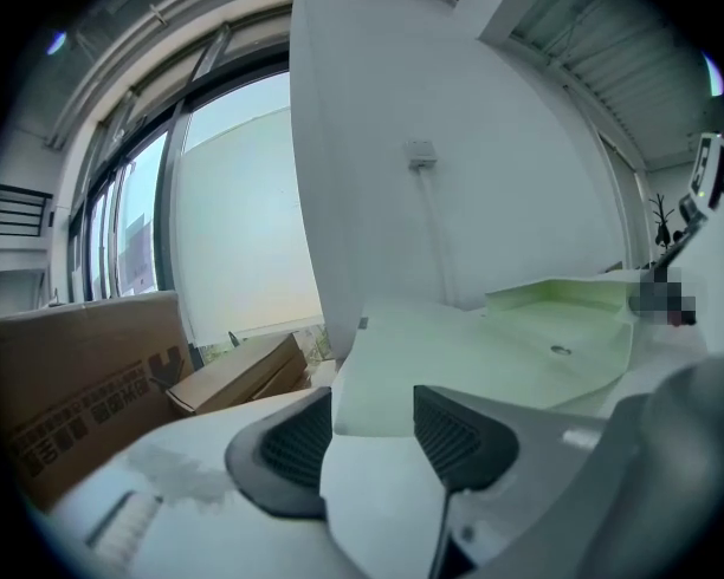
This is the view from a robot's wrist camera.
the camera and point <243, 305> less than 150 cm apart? Yep
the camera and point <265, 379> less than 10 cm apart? Nope
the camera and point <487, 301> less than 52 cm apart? Yep
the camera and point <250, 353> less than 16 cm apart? Nope
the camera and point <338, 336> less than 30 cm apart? Nope
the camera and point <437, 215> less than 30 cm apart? Nope
